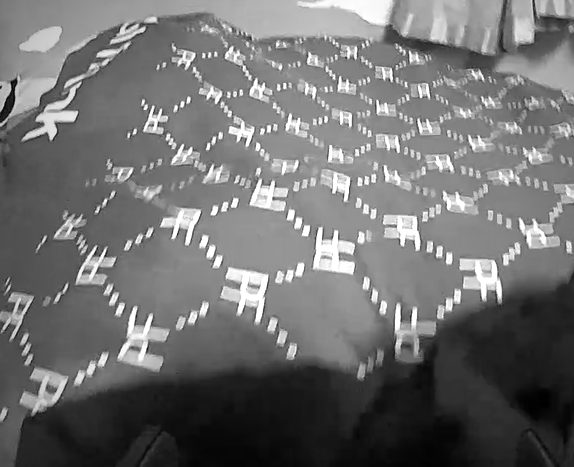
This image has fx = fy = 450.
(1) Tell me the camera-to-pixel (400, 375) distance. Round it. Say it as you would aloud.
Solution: Twenty-three centimetres.
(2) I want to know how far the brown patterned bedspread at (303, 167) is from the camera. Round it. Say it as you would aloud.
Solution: Forty centimetres.
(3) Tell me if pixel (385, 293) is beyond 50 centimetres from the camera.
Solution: No.
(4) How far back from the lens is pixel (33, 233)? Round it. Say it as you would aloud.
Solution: Thirty-four centimetres.
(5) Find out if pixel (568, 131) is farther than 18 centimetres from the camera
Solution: Yes.
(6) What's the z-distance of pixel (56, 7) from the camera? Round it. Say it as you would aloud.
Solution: Eighty centimetres.
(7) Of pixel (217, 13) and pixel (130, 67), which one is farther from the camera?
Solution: Pixel (217, 13).
